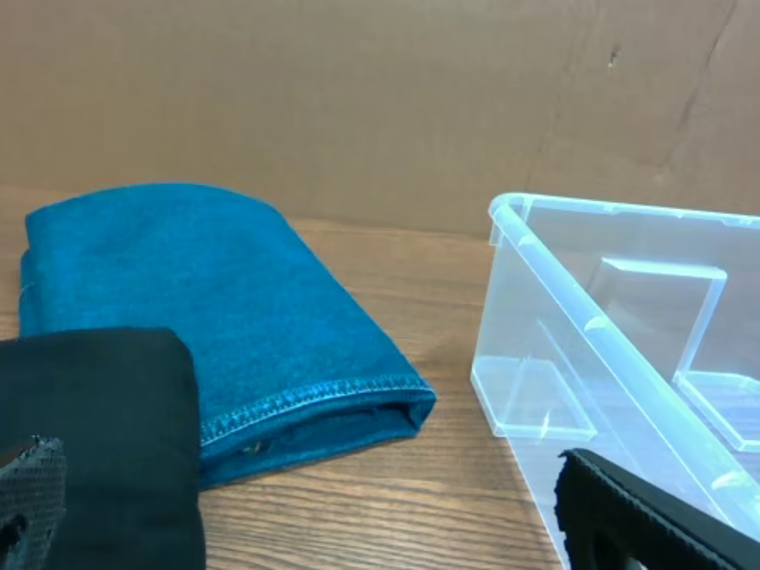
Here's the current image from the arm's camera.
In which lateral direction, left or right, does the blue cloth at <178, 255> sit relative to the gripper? left
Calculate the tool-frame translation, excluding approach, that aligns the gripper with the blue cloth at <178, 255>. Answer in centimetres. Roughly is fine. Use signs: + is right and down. [-10, 8]
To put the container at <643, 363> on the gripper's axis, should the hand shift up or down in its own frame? down
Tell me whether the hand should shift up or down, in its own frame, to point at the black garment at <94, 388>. down
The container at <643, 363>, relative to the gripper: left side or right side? right
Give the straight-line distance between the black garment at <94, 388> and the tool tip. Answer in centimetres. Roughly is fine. 17
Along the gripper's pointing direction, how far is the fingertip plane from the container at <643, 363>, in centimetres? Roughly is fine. 9
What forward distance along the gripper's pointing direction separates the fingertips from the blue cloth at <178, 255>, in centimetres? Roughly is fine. 29
